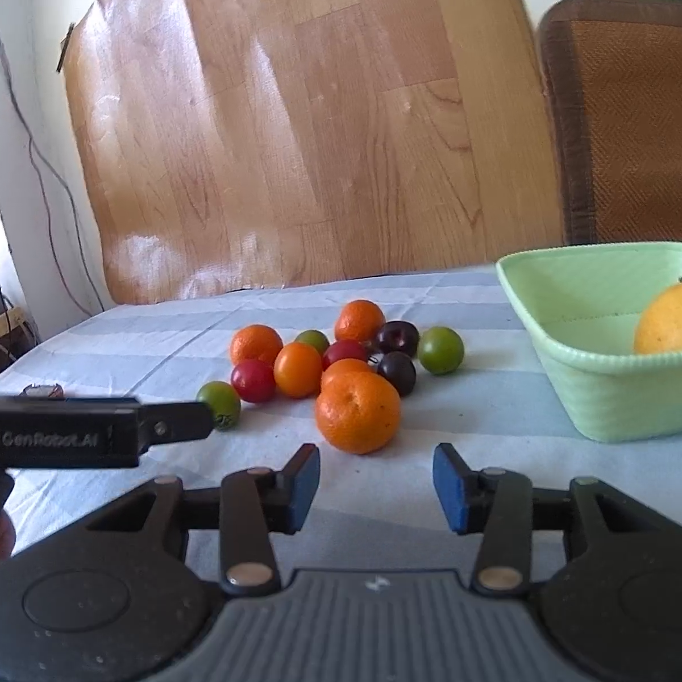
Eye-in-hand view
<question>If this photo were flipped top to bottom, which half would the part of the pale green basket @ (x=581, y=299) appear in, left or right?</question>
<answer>right</answer>
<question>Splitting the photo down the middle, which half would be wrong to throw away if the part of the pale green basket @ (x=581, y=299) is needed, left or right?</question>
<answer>right</answer>
